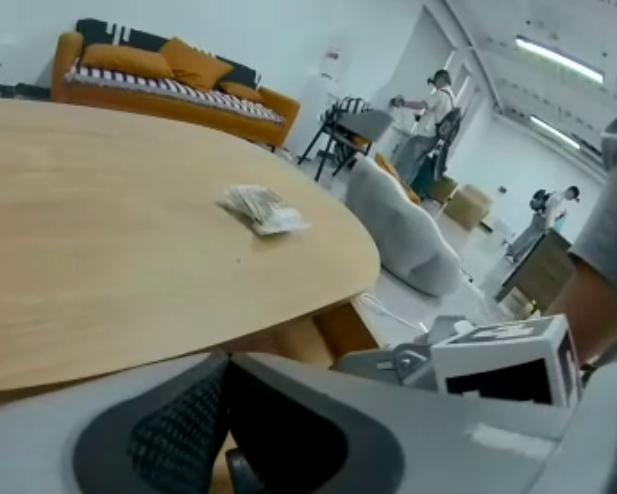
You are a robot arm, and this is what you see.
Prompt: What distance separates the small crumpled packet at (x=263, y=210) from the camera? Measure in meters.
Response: 0.307 m

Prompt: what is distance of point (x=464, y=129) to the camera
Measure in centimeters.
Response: 575.2 cm

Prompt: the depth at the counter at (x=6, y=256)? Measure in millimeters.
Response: 109 mm

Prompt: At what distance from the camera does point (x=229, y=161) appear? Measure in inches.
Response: 17.6 in

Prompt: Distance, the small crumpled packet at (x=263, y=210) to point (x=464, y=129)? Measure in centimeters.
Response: 699.8 cm

